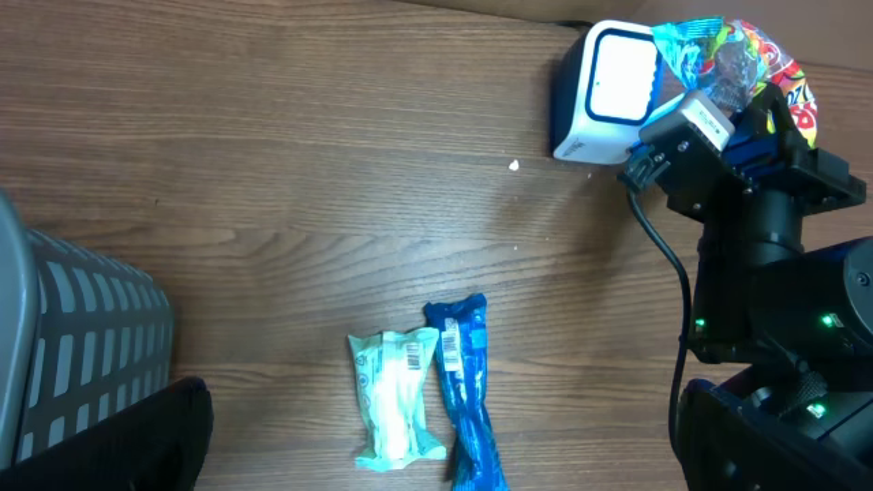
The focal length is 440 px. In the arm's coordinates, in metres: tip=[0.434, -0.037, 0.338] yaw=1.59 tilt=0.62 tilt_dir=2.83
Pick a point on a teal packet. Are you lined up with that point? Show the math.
Teal packet: at (392, 355)
Going straight down, the gripper lands at: (357, 324)
Offset right in the picture ≈ 0.031 m
Offset up in the picture ≈ -0.026 m
Picture right, in the arm's axes = (cos(yaw), sin(yaw)) = (cos(1.59), sin(1.59)) = (-0.019, 1.000)
Picture up, in the arm's axes = (-sin(yaw), cos(yaw)) = (-1.000, -0.019)
Move = offset right · picture right + offset up · picture up = 0.031 · (-0.019, 1.000) + (-0.026) · (-1.000, -0.019) = (0.025, 0.031) m
Target = tip + move = (0.434, -0.037) + (0.025, 0.031) = (0.459, -0.006) m
Length of the move = √(0.025² + 0.031²) = 0.040 m
Lined up (within 0.02 m)? 0.040 ≥ 0.02, so no
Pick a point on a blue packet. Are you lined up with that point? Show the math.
Blue packet: at (456, 318)
Going straight down, the gripper lands at: (357, 324)
Offset right in the picture ≈ 0.092 m
Offset up in the picture ≈ 0.007 m
Picture right, in the arm's axes = (cos(yaw), sin(yaw)) = (cos(1.59), sin(1.59)) = (-0.019, 1.000)
Picture up, in the arm's axes = (-sin(yaw), cos(yaw)) = (-1.000, -0.019)
Move = offset right · picture right + offset up · picture up = 0.092 · (-0.019, 1.000) + 0.007 · (-1.000, -0.019) = (-0.009, 0.092) m
Target = tip + move = (0.434, -0.037) + (-0.009, 0.092) = (0.425, 0.055) m
Length of the move = √((-0.009)² + 0.092²) = 0.092 m
Lined up (within 0.02 m)? 0.092 ≥ 0.02, so no
